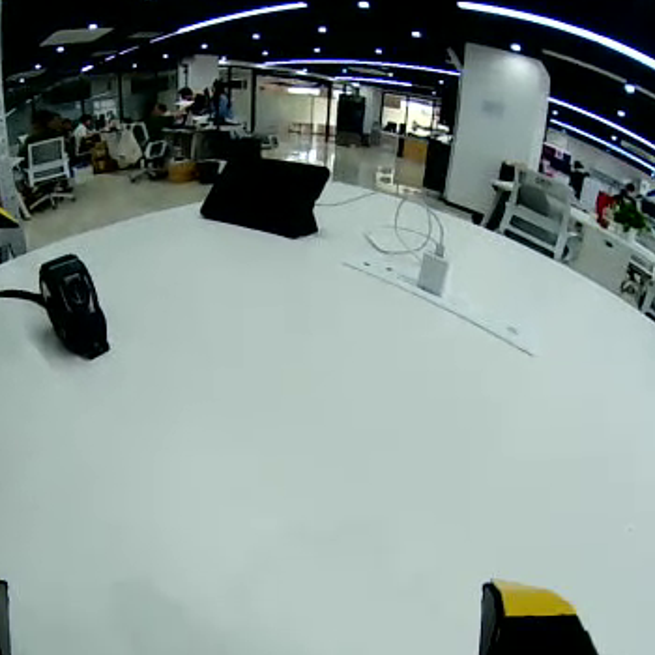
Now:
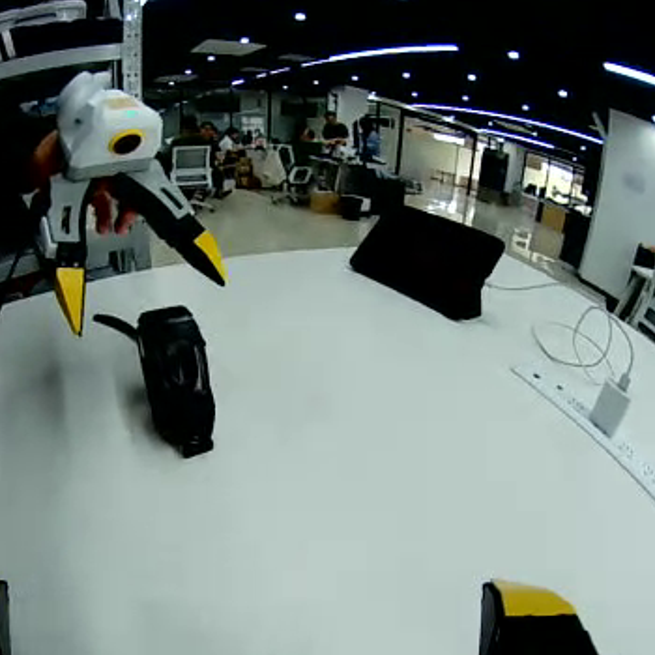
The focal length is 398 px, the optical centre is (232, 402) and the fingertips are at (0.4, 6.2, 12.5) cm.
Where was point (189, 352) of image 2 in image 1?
[81, 281]
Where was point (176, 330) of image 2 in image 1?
[69, 268]
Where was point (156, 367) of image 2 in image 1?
[58, 299]
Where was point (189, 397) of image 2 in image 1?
[86, 316]
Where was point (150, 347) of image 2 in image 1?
[51, 287]
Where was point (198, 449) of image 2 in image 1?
[99, 351]
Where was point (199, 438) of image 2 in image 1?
[98, 343]
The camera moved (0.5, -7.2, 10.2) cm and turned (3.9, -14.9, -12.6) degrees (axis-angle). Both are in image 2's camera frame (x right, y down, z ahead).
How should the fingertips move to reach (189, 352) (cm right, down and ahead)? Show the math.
In image 1: (81, 281)
Lens distortion: too large to triangulate
Depth ≈ 26.8 cm
Right of the camera = (x − centre x) × depth ÷ focal length = (189 − 232) × 26.8 ÷ 398 = -2.9 cm
Down from the camera = (y − centre y) × depth ÷ focal length = (352 − 402) × 26.8 ÷ 398 = -3.4 cm
From the fingertips = (right, down, depth) − fingertips = (-2.9, -3.4, 26.8) − (0.4, 6.2, 12.5) = (-3.3, -9.6, 14.3) cm
Is that point where the fingertips would close? no
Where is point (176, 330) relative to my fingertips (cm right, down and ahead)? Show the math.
In image 1: (69, 268)
Lens distortion: too large to triangulate
Depth ≈ 27.0 cm
Right of the camera = (x − centre x) × depth ÷ focal length = (176 − 232) × 27.0 ÷ 398 = -3.8 cm
Down from the camera = (y − centre y) × depth ÷ focal length = (330 − 402) × 27.0 ÷ 398 = -4.9 cm
From the fingertips = (right, down, depth) − fingertips = (-3.8, -4.9, 27.0) − (0.4, 6.2, 12.5) = (-4.2, -11.1, 14.5) cm
Is that point where the fingertips would close? no
